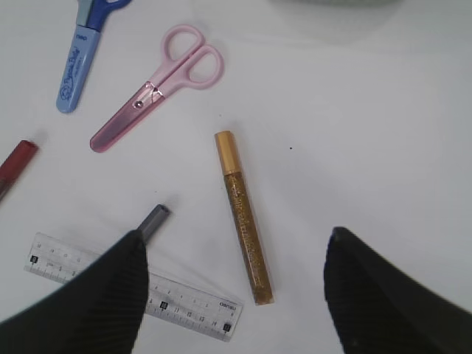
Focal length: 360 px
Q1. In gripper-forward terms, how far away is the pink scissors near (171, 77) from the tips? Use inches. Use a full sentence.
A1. The remaining forward travel before the fingers are even with the pink scissors near (171, 77) is 7.2 in.

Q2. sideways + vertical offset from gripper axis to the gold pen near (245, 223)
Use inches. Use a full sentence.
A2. Aligning the claw with the gold pen near (245, 223) in the gripper's frame takes 0.4 in right and 2.9 in down.

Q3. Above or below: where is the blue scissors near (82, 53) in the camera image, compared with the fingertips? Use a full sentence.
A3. In the camera image, the blue scissors near (82, 53) is above the fingertips.

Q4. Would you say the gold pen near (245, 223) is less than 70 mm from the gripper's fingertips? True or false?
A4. False.

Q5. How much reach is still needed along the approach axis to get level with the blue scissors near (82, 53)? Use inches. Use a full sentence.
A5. Looking down the gripper's axis, the fingertips are behind the blue scissors near (82, 53) by 7.7 in.

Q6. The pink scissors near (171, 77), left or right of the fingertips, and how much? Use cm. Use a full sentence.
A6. With respect to the gripper tips, the lateral displacement of the pink scissors near (171, 77) is 4.4 cm left.

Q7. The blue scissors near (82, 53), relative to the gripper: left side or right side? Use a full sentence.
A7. The lateral correction needed for the blue scissors near (82, 53) is to the left.

